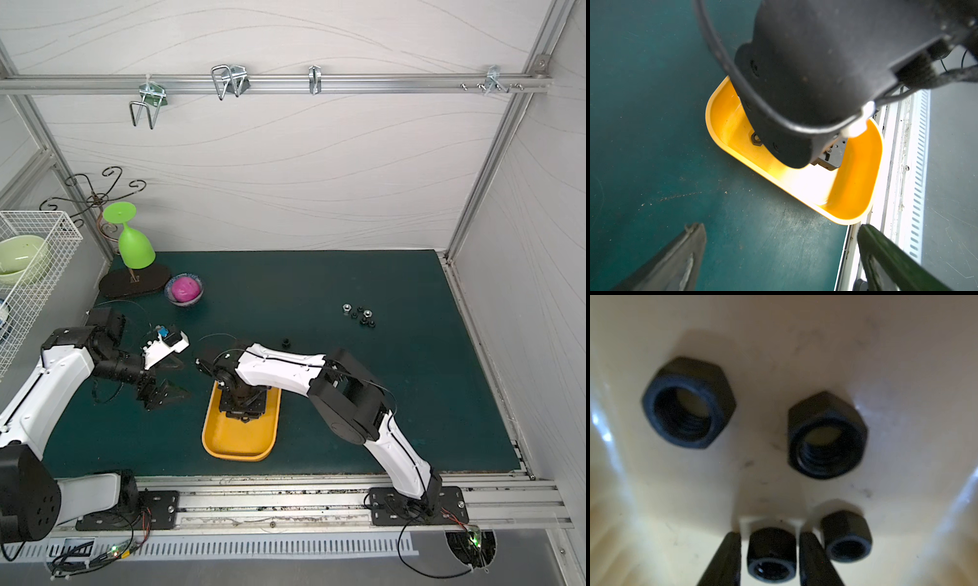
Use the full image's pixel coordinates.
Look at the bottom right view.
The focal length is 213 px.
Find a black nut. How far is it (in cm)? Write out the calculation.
Location: (771, 558)
Edge pixels: (747, 554), (796, 555)
Size in the image = √((796 - 747)² + (555 - 554)²) = 49 px
Physical size ≈ 2.0 cm
Depth = focal length × physical size / size in the image = 213 × 2.0 / 49 = 8.7 cm
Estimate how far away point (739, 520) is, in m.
0.088
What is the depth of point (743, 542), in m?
0.094
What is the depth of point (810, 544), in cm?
8.3
